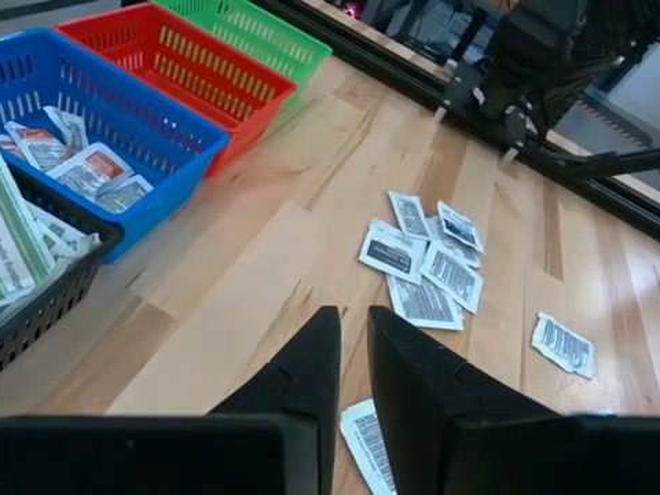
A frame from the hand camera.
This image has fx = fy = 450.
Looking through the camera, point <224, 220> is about thirty-two centimetres away.
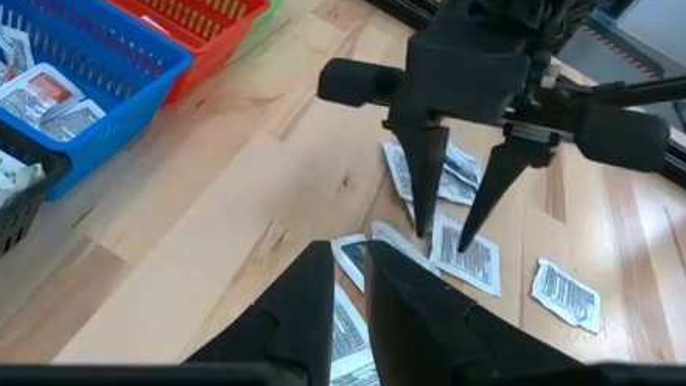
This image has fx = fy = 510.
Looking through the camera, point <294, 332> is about seven centimetres away.
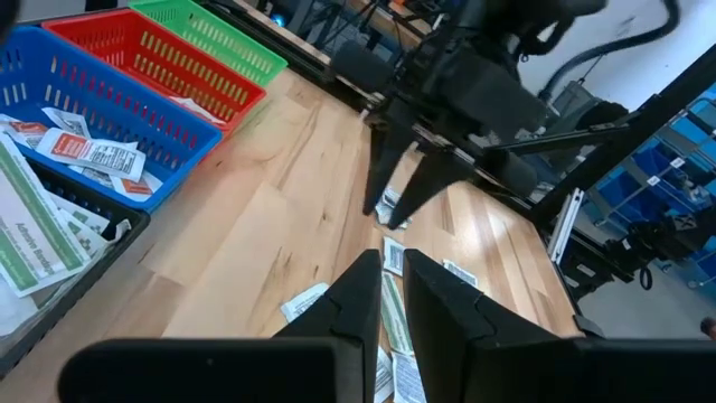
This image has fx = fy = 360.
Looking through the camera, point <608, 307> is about two hundred seventy-six centimetres away.
